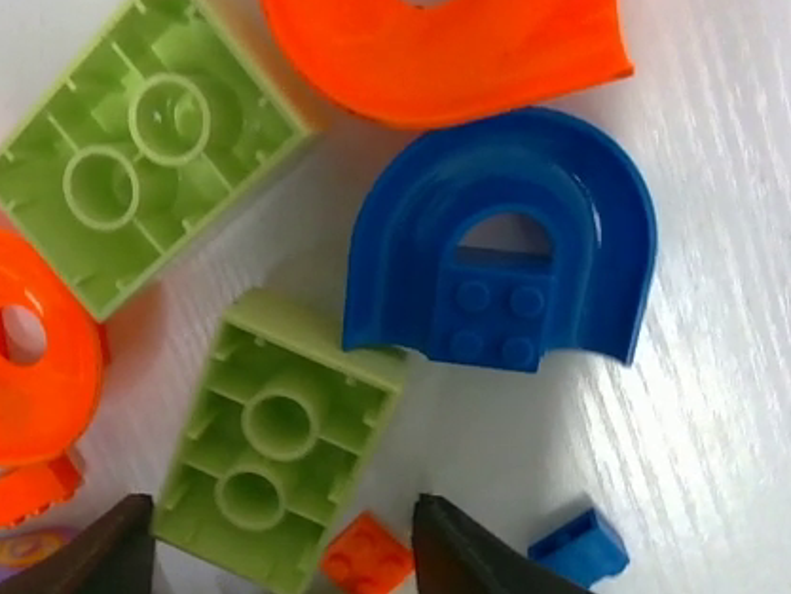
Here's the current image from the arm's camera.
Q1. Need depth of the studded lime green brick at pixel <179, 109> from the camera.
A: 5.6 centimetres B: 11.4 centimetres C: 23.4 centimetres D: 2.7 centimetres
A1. B

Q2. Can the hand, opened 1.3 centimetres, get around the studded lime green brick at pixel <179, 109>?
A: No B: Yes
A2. A

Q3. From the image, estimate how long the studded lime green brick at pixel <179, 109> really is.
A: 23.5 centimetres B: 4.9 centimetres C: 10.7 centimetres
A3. B

